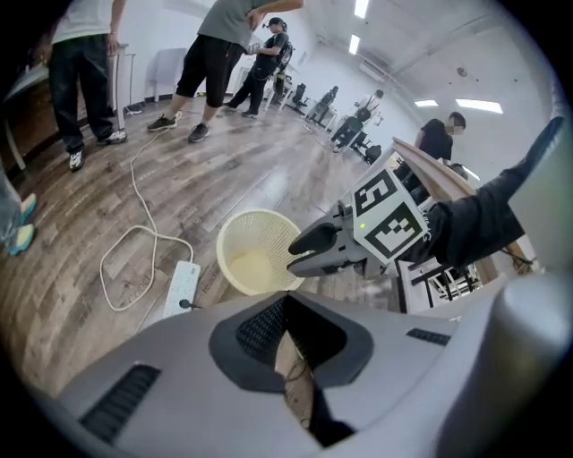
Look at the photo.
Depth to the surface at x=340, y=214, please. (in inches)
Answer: approx. 7.2 inches
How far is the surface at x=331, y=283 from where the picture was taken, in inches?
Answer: approx. 28.4 inches
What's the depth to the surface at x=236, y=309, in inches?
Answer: approx. 2.9 inches
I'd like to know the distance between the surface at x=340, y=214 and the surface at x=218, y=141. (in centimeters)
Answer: approx. 132.9 centimeters
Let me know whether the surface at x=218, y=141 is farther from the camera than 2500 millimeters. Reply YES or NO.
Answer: NO
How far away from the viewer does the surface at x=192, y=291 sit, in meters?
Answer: approx. 0.396 meters
